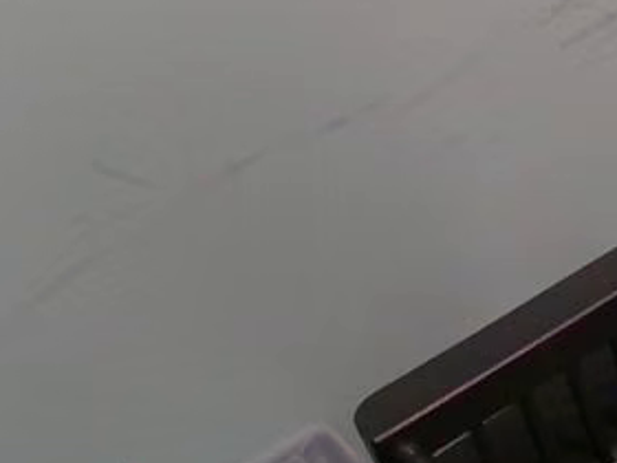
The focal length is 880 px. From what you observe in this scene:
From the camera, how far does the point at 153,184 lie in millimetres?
414

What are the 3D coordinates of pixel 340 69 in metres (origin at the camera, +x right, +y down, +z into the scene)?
(0.016, -0.079, 0.419)

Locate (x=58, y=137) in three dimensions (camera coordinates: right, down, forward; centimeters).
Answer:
(-11.1, -4.3, 39.9)

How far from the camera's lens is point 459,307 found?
47.8cm

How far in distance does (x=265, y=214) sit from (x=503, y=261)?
0.138 m

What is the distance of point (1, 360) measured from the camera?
1.399 ft

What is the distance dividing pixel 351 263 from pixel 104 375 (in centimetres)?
13.2

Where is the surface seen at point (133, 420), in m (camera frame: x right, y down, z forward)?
(-0.085, 0.092, 0.451)

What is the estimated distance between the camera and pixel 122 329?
0.435 m

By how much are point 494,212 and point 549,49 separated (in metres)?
0.092

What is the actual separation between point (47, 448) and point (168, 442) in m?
0.057

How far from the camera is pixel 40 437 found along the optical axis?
1.453 ft

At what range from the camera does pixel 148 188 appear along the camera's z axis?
0.415 m

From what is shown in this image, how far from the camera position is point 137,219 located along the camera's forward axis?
41.8cm

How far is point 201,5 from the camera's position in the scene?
0.393m

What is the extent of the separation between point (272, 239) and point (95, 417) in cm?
12.2

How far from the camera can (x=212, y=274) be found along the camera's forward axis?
0.436m

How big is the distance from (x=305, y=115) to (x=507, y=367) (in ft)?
0.493
